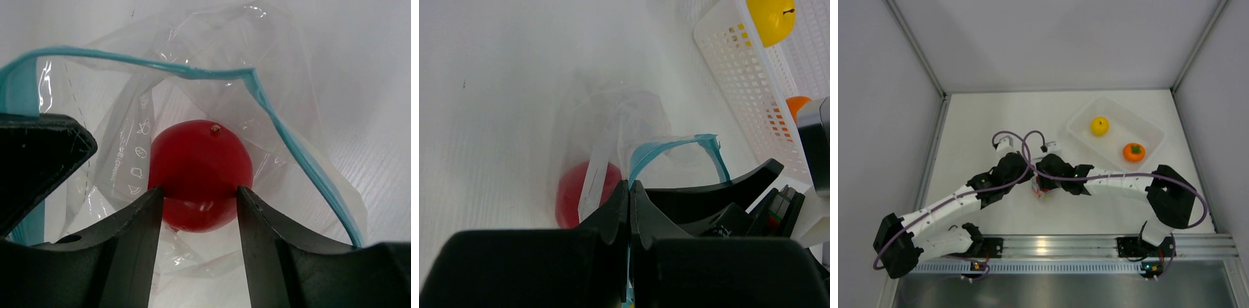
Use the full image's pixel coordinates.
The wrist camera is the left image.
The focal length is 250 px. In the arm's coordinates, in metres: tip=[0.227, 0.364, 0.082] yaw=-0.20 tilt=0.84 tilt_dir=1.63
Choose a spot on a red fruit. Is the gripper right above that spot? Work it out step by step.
Red fruit: pixel (200, 173)
Going straight down, the gripper lands at: (199, 190)
Gap right in the picture ≈ 0.003 m
Gap up in the picture ≈ 0.011 m
Picture right, in the arm's axes = (cos(yaw), sin(yaw)) = (cos(-0.20), sin(-0.20)) = (0.980, -0.199)
Picture up, in the arm's axes = (-sin(yaw), cos(yaw)) = (0.199, 0.980)
Move = gap right · picture right + gap up · picture up = 0.003 · (0.980, -0.199) + 0.011 · (0.199, 0.980) = (0.005, 0.010) m
Goal = tip + move = (0.227, 0.364) + (0.005, 0.010) = (0.232, 0.374) m
Length of the move = √(0.005² + 0.010²) = 0.011 m
Lined up (within 0.02 m)? 0.011 < 0.02, so yes
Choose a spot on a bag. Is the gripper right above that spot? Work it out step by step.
Bag: pixel (212, 38)
Going straight down, the gripper lands at: (199, 190)
Gap right in the picture ≈ -0.008 m (measured in the arm's xy plane; from this camera angle, the point appears right of the landing spot)
Gap up in the picture ≈ 0.110 m
Picture right, in the arm's axes = (cos(yaw), sin(yaw)) = (cos(-0.20), sin(-0.20)) = (0.980, -0.199)
Picture up, in the arm's axes = (-sin(yaw), cos(yaw)) = (0.199, 0.980)
Move = gap right · picture right + gap up · picture up = -0.008 · (0.980, -0.199) + 0.110 · (0.199, 0.980) = (0.014, 0.109) m
Goal = tip + move = (0.227, 0.364) + (0.014, 0.109) = (0.241, 0.473) m
Length of the move = √(0.014² + 0.109²) = 0.110 m
Lined up (within 0.02 m)? 0.110 ≥ 0.02, so no
